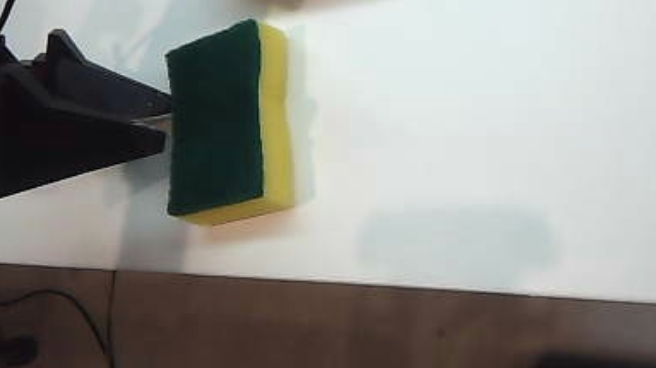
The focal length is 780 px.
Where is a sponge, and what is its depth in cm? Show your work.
Location: (230, 144)
Edge pixels: (223, 31), (231, 219)
Apparent span = √((231 - 223)² + (219 - 31)²) = 188 px
Physical span ≈ 10.6 cm
Distance = focal length · physical span / apparent span = 780 · 10.6 / 188 = 44.0 cm
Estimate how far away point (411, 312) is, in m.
1.255
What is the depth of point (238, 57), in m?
0.431
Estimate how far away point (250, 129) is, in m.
0.416
